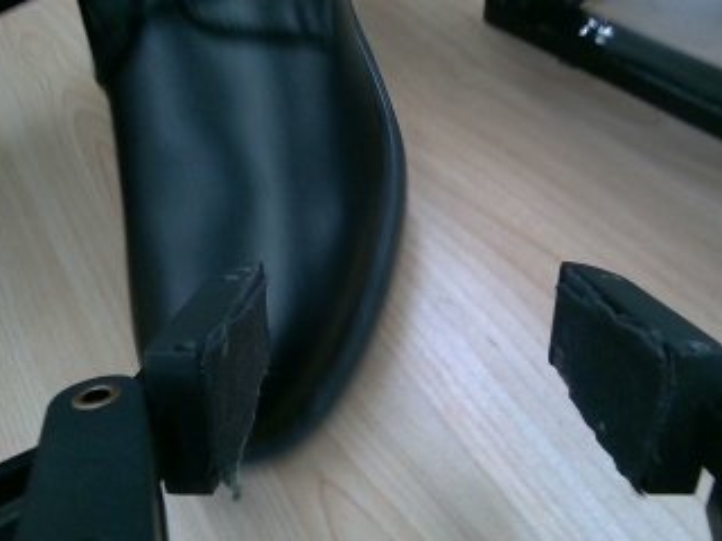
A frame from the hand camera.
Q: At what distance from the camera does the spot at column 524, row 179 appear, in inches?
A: Close to 8.9 inches.
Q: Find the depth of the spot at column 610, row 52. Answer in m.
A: It's 0.245 meters away.
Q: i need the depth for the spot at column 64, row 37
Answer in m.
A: 0.364 meters or so.
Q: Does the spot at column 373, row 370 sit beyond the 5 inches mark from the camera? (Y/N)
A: Y.
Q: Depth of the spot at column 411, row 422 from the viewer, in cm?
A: Approximately 17.6 centimeters.
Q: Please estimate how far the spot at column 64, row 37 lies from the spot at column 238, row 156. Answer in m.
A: Roughly 0.277 meters in a straight line.
